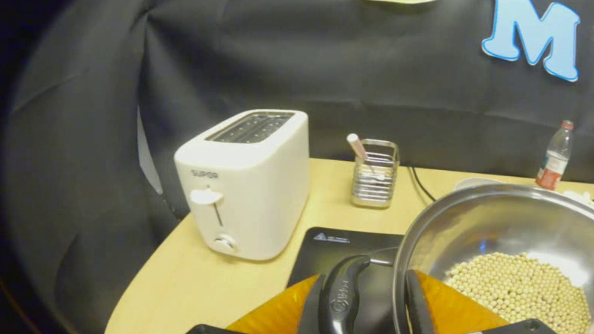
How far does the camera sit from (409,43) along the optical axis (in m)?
0.455

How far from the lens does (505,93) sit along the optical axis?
0.432 metres

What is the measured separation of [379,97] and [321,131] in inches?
6.82

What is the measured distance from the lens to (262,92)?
0.577 meters

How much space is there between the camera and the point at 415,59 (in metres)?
0.469

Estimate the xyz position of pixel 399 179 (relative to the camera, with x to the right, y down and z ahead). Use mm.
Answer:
(242, 34, 542)

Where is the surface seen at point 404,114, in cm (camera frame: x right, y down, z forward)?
(25.6, -14.8, 53.9)

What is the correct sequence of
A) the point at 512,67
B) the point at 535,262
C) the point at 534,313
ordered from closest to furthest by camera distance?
the point at 534,313
the point at 535,262
the point at 512,67

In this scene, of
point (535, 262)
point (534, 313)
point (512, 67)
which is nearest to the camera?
point (534, 313)

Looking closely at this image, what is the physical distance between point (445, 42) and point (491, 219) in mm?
492

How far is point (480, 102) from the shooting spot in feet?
1.536

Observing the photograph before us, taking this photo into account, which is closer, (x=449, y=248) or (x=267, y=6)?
(x=449, y=248)

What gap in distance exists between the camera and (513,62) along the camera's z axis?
387 millimetres

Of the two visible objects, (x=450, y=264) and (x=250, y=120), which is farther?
(x=250, y=120)

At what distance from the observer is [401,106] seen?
1.742 ft

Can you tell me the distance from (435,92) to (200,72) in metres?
0.608

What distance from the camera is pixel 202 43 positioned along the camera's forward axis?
1.747 feet

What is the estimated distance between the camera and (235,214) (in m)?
0.283

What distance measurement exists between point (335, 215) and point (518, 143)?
1.891 feet

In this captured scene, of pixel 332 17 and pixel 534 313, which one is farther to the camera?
pixel 332 17

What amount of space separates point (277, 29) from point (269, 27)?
0.076ft

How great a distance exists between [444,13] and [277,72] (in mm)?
438

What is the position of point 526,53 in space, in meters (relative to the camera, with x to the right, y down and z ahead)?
(0.579, -0.367, 0.360)
